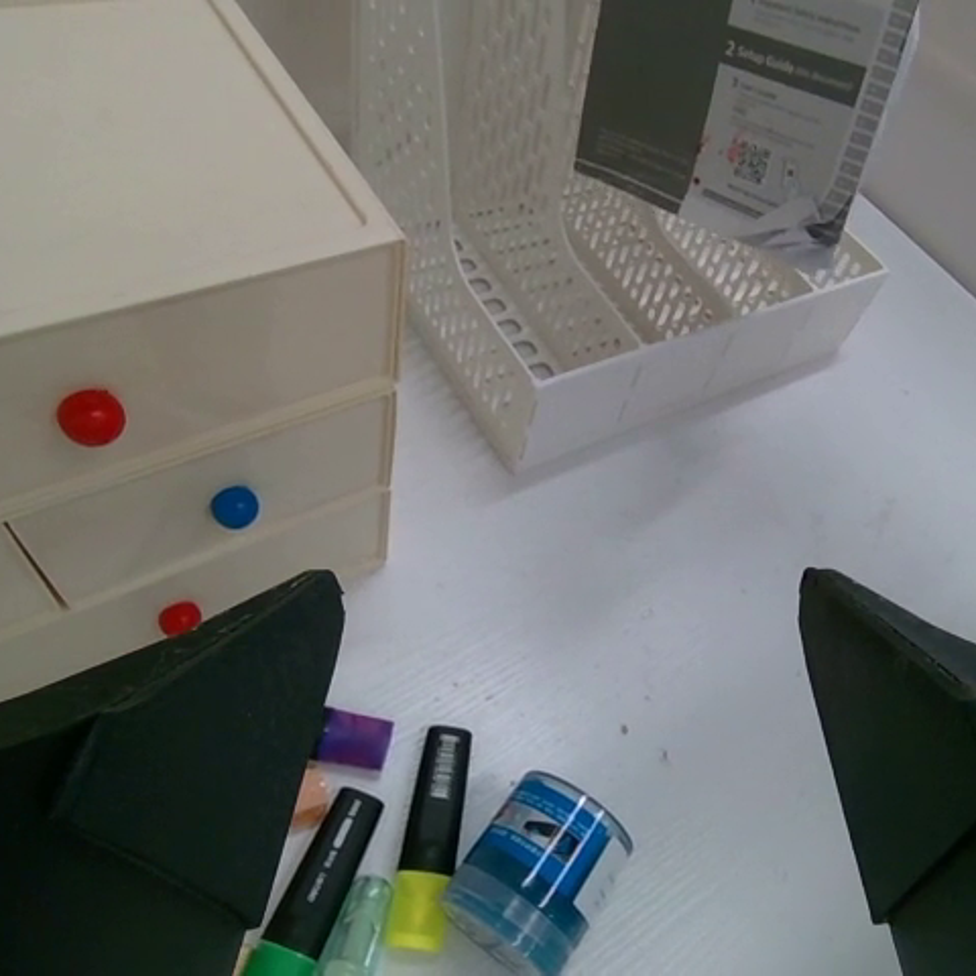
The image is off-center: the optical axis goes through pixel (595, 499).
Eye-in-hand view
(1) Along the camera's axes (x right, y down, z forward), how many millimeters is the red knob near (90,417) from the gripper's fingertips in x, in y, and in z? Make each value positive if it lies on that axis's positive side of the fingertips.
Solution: (-156, -42, 104)
